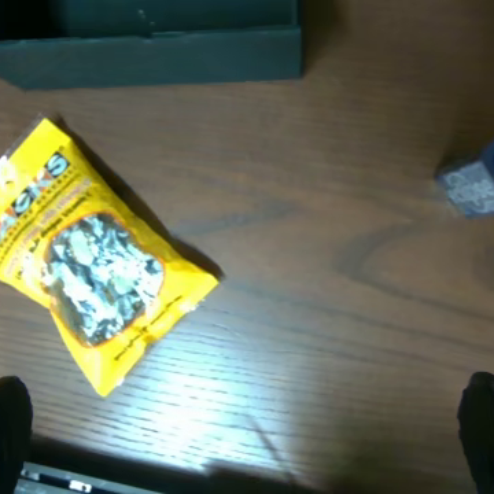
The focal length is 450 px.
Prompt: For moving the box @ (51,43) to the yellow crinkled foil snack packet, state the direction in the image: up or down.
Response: down

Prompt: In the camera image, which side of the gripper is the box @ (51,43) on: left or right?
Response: left

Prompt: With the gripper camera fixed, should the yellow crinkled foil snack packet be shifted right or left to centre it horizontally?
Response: right

